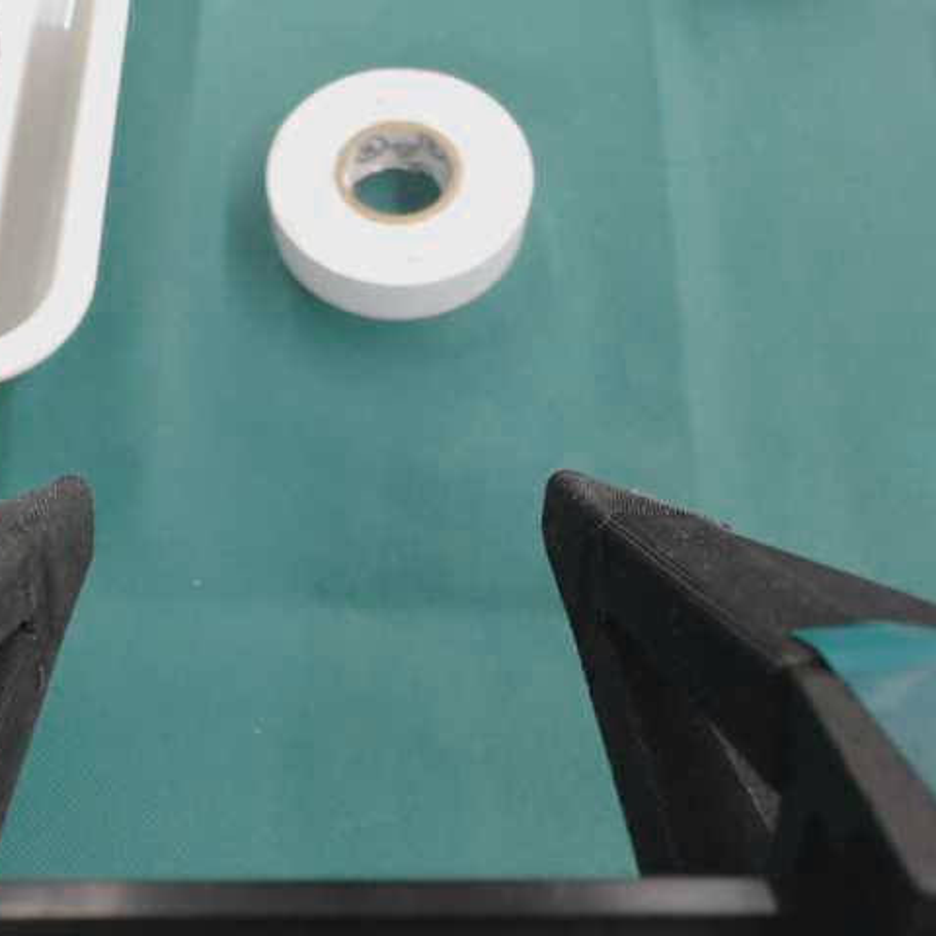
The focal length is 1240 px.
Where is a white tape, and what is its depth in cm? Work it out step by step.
Pixel: (377, 264)
Edges: (268, 195), (531, 195)
Span in pixels = 531 - 268 = 263 px
True span ~ 7.4 cm
Distance = focal length * true span / span in pixels = 1240 * 7.4 / 263 = 34.9 cm
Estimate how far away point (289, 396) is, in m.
0.35
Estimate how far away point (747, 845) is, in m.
0.12
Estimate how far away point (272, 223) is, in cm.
37.1
